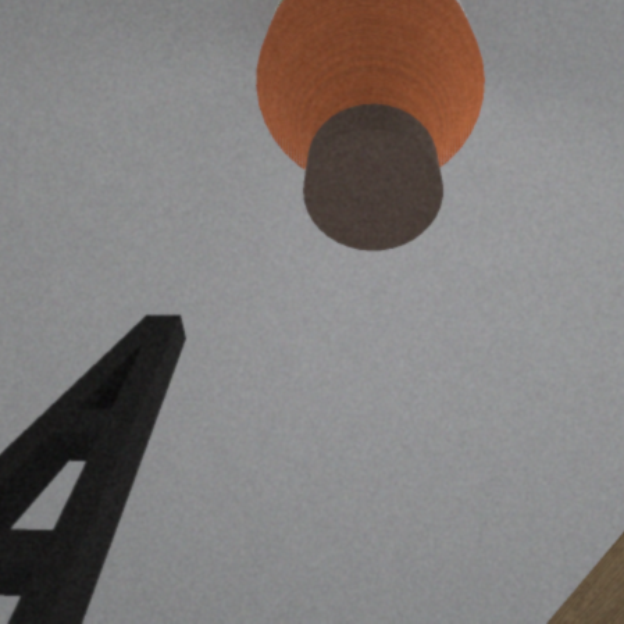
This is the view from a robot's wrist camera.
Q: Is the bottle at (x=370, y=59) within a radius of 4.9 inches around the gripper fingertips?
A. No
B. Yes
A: B
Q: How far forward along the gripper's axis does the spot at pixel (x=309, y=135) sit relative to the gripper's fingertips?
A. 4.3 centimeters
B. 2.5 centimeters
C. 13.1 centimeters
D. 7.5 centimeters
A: D
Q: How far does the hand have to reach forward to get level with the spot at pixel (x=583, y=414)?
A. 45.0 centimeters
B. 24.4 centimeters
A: B
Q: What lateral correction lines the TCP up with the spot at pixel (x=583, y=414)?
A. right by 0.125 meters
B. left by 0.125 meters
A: A
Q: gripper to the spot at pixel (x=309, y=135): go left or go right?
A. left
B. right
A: A
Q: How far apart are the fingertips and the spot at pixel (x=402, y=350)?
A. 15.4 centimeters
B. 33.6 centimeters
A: B
